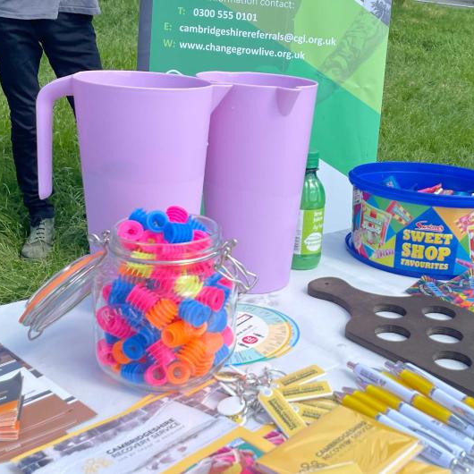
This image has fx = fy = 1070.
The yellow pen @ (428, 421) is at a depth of 33 in.
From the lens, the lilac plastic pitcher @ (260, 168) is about 40 in away.
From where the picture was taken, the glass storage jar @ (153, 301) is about 33 in away.
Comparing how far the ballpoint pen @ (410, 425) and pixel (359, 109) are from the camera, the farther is pixel (359, 109).
